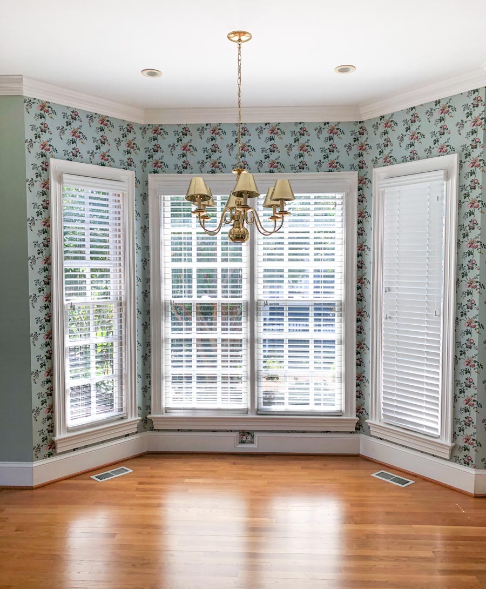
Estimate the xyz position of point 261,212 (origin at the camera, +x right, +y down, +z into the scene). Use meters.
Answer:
(0.17, -0.73, 4.18)

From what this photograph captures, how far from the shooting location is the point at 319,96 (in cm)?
381

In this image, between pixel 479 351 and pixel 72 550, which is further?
pixel 479 351

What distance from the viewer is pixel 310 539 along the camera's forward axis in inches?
112

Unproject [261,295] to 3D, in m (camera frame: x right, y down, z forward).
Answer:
(0.17, 0.01, 4.16)

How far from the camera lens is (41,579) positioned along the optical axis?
2.48 metres

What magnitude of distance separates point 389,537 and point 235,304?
215cm

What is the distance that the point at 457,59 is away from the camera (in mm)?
3094

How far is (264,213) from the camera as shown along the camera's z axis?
13.8 feet

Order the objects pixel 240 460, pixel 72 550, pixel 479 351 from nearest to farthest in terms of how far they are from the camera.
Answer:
pixel 72 550 < pixel 479 351 < pixel 240 460

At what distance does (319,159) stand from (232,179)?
0.79 meters

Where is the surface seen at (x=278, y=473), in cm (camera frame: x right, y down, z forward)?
(29, 147, 383)

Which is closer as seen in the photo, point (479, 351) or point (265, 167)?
point (479, 351)

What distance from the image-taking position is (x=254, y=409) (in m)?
4.18

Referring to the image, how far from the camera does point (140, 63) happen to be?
3.15 metres

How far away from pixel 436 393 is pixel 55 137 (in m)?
3.56

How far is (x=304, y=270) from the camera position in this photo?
4.13m

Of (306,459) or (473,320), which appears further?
(306,459)

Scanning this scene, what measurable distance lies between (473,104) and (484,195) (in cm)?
68

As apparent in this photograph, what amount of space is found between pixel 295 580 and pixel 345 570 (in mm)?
298

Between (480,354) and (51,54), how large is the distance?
3.61 m

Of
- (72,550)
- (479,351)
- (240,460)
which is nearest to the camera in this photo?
(72,550)

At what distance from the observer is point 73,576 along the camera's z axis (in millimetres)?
2500
